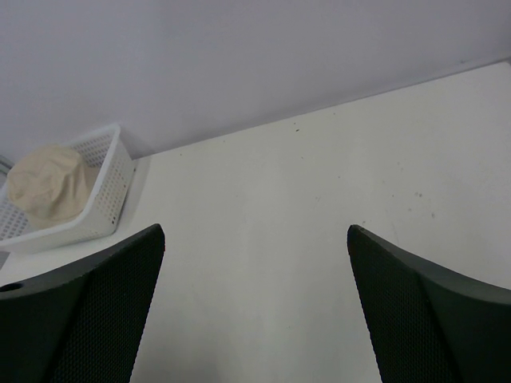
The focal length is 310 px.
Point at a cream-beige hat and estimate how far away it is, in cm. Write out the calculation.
Location: (50, 183)
Edge pixels: (22, 210), (82, 159)
Apparent size = sqrt((82 - 22)^2 + (210 - 159)^2) = 79 px
True size: about 14.9 cm
Depth = focal length * true size / apparent size = 310 * 14.9 / 79 = 58.5 cm
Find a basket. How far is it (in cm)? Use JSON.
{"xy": [101, 207], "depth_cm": 59.8}
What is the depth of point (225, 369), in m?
0.407
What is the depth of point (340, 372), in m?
0.355
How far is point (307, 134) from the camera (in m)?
0.588
